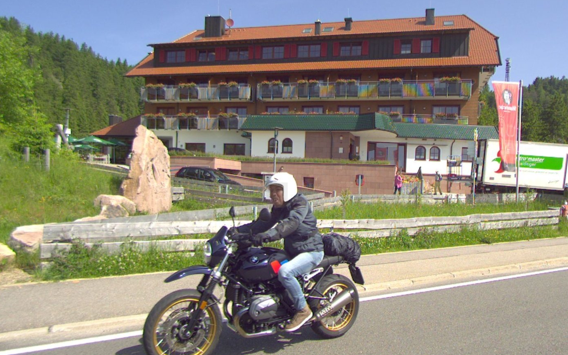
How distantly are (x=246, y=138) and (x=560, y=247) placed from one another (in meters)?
34.5

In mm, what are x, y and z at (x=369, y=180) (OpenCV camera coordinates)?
(6108, 166, 28423)

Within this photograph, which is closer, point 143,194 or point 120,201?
point 120,201

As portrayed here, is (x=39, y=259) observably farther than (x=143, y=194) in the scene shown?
No

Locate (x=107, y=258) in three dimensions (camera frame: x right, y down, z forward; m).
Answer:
(-2.79, 1.23, 6.63)

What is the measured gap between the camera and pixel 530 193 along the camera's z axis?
1883 cm

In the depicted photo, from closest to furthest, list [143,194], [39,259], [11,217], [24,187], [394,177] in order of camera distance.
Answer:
[39,259] < [11,217] < [24,187] < [143,194] < [394,177]

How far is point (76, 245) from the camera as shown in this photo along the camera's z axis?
6.37 metres

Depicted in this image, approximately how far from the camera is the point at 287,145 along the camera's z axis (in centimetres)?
3404

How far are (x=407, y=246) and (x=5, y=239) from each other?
25.4 feet

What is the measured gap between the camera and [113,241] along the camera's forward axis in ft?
22.1

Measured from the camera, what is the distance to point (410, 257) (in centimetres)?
793

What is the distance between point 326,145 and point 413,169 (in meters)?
8.29

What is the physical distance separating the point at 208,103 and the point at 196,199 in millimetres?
29478

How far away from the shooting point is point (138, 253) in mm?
6823

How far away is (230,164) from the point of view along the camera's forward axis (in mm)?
30101

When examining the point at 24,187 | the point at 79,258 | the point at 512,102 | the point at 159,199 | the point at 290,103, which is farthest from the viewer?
the point at 290,103

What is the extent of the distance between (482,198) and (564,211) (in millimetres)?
4711

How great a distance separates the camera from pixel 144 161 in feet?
37.9

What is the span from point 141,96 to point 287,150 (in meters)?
19.3

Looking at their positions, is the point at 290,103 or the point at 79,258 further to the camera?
the point at 290,103

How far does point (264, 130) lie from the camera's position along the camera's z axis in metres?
34.4

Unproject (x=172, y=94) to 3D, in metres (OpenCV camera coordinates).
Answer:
(-11.26, -8.13, 42.60)
